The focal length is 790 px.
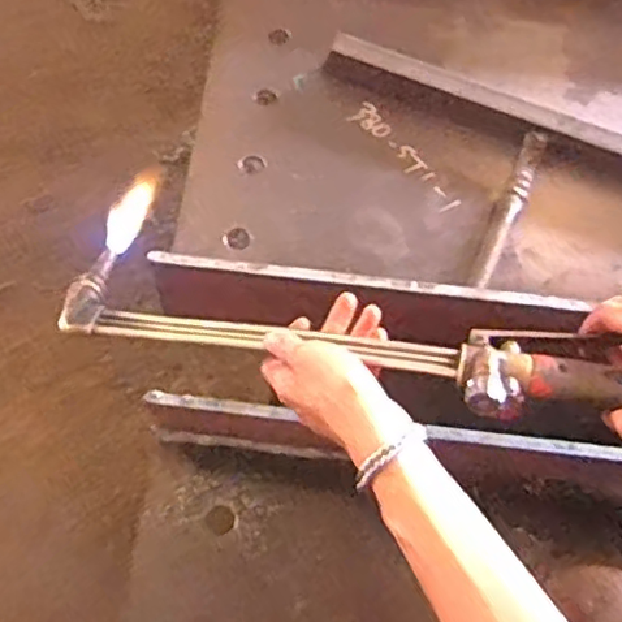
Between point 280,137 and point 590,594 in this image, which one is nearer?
point 590,594

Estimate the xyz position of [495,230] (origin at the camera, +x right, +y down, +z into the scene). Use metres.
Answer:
(0.183, -0.080, 0.793)

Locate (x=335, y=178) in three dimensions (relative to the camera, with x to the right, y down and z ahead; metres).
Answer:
(0.025, -0.140, 0.832)

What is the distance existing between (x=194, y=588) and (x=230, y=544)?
4.6 cm

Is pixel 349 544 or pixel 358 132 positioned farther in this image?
pixel 358 132

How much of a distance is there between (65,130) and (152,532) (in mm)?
1004

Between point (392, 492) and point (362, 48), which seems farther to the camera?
point (362, 48)

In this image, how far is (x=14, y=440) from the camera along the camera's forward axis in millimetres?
1210

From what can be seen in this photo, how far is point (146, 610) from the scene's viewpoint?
0.655m

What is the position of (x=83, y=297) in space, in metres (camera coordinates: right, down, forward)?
(-0.185, -0.011, 0.636)

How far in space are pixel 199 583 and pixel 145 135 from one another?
0.985m

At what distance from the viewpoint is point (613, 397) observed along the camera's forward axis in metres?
0.536

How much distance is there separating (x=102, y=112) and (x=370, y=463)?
47.18 inches

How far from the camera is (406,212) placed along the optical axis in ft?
2.676

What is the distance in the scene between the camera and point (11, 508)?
1165mm

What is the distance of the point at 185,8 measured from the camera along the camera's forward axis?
1580mm

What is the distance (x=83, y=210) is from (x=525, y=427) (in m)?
0.983

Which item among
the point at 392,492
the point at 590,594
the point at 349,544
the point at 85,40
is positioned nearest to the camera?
the point at 392,492

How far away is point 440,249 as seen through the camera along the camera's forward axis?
79.2 cm

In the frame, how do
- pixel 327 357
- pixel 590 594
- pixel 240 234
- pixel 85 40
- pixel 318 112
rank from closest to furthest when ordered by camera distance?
pixel 327 357 < pixel 590 594 < pixel 240 234 < pixel 318 112 < pixel 85 40

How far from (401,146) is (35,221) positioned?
2.572 feet

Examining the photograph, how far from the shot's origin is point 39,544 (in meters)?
1.141

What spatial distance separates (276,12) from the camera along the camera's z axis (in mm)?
928
